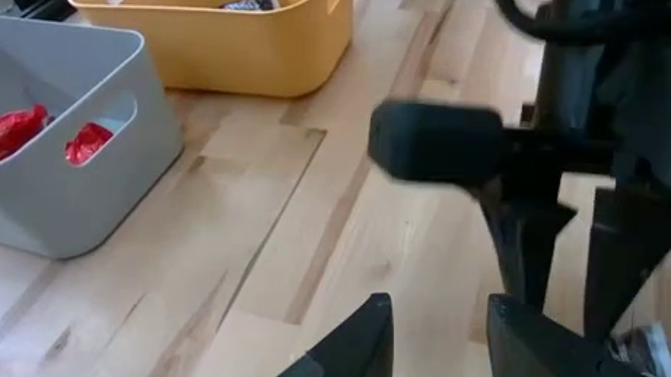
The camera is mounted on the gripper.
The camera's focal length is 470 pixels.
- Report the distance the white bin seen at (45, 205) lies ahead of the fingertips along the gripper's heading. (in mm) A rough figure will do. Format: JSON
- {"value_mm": 151}
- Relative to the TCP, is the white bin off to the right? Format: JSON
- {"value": false}
